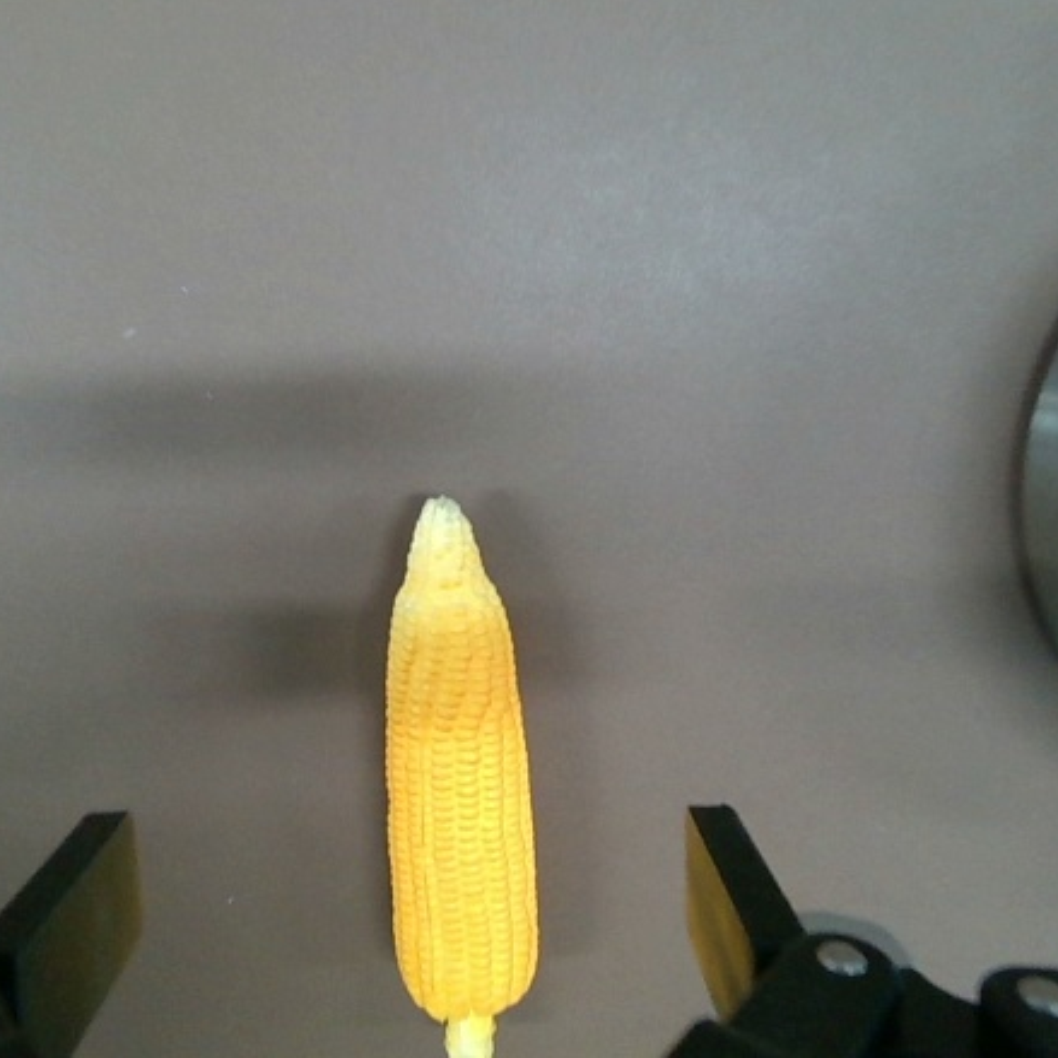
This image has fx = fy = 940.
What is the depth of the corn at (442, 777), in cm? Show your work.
Actual size ≈ 4.8 cm
Edge pixels: (383, 780), (528, 774)
Apparent size = √((528 - 383)² + (780 - 774)²) = 145 px
Distance from the camera = focal length · actual size / apparent size = 940 · 4.8 / 145 = 31.1 cm
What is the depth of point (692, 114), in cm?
29.8
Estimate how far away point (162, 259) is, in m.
0.310
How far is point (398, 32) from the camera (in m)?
0.295
